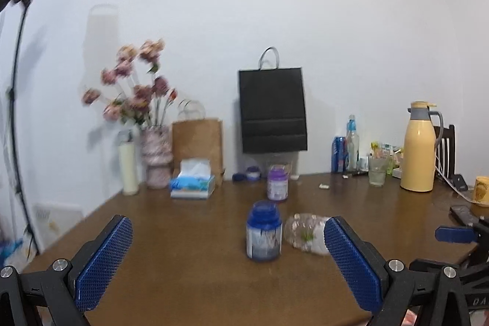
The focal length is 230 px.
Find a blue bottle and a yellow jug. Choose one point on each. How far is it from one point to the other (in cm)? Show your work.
Blue bottle: at (265, 224), depth ≈ 35.8 cm
Yellow jug: at (420, 144), depth ≈ 55.4 cm
Gap across the image ≈ 60.0 cm
Depth gap = 55.4 − 35.8 = 19.6 cm
Total distance = √(gap across the image² + depth gap²) = √(60.0² + 19.6²) = 63.1 cm
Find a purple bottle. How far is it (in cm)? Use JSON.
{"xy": [277, 189], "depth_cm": 66.3}
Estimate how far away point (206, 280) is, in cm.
32.1
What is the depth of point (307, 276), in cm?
30.9
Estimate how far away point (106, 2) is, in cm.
85.9
